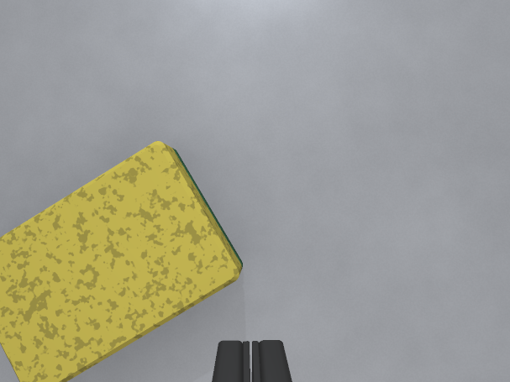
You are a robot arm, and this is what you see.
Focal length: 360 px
Left or right: which way must the jaws travel to line up with the sponge? -> left
Move the jaws to point at point x=415, y=126: how far each way? Roughly is fine. -> right: 81 mm and up: 70 mm
What is the Euclidean distance from the gripper fingertips to point x=363, y=352? Roughly is fine. -> 65 mm
